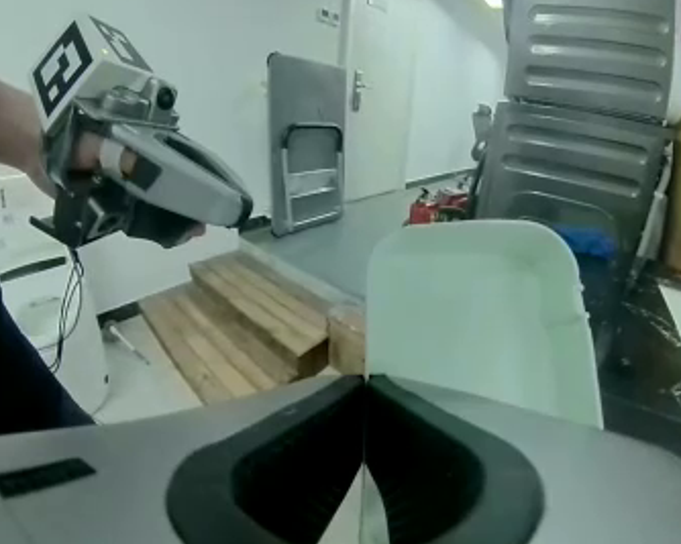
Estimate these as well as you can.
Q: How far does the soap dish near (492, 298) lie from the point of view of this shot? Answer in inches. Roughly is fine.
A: Its depth is about 5 in.
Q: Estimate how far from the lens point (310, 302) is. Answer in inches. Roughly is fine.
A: Estimated at 61 in.
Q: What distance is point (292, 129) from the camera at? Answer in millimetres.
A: 1760 mm.
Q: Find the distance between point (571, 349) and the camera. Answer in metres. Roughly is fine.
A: Looks like 0.11 m.
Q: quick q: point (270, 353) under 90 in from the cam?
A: yes
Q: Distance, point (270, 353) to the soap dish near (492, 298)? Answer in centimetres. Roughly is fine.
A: Straight line: 134 cm.
